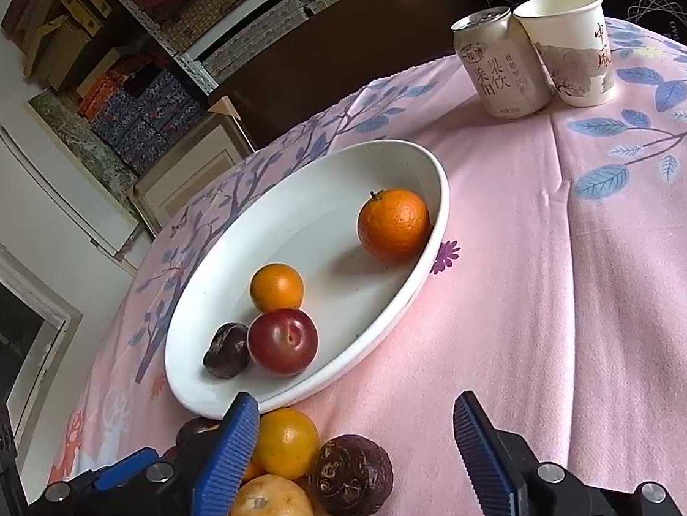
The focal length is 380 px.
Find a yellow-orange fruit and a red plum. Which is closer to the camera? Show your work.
Yellow-orange fruit: at (277, 287), depth ≈ 24.6 cm
Red plum: at (283, 342), depth ≈ 20.2 cm
Compare the depths: 20.2 < 24.6
Closer: red plum
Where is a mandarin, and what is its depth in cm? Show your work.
Location: (394, 223)
Edge pixels: (378, 259), (410, 190)
Size in pixels = √((410 - 378)² + (259 - 190)²) = 76 px
True size ≈ 4.6 cm
Depth = focal length · true size / size in pixels = 380 · 4.6 / 76 = 23.0 cm
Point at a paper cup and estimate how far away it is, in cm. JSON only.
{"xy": [570, 48], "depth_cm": 19.0}
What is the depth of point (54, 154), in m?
1.076
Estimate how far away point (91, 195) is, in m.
1.245
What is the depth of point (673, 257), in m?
0.132
